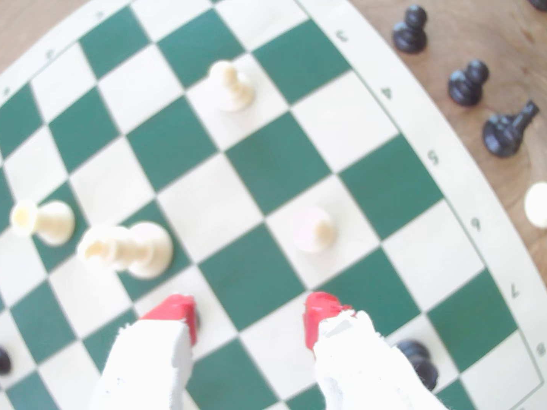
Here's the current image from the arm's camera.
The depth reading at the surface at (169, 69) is 22 cm.
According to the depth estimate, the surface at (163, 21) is 23 cm from the camera.
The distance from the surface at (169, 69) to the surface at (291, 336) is 14 cm.
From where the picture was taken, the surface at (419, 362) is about 16 cm away.
